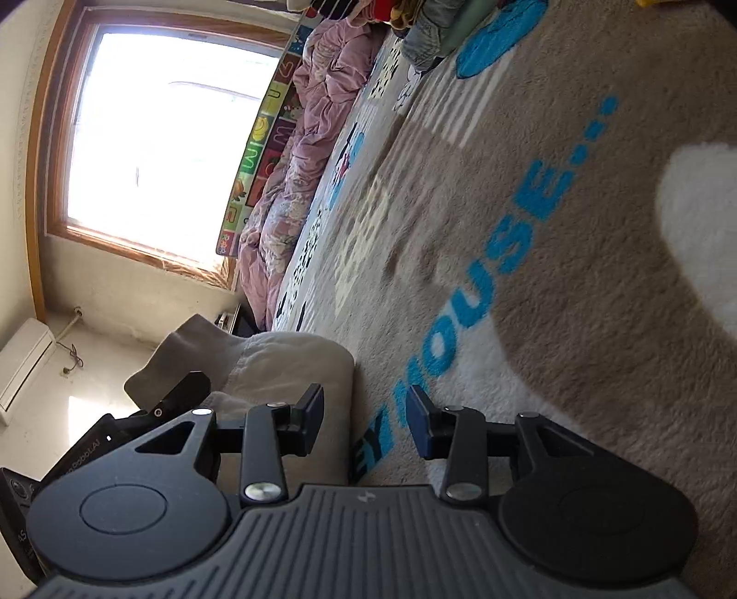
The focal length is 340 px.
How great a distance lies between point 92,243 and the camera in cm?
174.6

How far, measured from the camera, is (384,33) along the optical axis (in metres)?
1.005

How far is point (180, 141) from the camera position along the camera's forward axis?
4.986ft

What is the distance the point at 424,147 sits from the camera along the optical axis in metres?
0.266

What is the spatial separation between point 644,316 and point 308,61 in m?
1.640

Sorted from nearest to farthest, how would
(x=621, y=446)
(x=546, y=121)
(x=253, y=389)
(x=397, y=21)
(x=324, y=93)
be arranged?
(x=621, y=446) → (x=546, y=121) → (x=253, y=389) → (x=397, y=21) → (x=324, y=93)

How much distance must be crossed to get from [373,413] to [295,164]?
1391mm

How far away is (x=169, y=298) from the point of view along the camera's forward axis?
2.086 meters

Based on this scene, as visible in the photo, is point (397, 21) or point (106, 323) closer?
point (397, 21)

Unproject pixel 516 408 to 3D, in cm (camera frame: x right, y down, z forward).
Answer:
(5.3, 3.4, 10.7)

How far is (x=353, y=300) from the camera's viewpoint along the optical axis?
338mm

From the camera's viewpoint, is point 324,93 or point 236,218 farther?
point 236,218

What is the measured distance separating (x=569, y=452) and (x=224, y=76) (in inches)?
78.16

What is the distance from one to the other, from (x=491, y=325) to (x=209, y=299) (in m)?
2.262

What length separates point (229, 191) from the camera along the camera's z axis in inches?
69.06

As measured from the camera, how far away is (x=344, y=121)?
47.82 inches

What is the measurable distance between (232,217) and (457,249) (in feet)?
6.098

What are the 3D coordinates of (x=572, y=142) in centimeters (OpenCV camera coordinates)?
(8.2, -6.6, 10.5)

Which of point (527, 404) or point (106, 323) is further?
point (106, 323)

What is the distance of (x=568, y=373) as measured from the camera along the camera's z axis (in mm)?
91

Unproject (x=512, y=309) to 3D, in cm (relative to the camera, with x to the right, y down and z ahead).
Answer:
(5.7, 0.0, 12.3)

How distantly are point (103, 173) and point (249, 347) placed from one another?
2.214m

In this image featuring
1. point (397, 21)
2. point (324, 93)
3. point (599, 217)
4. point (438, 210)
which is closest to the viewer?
point (599, 217)
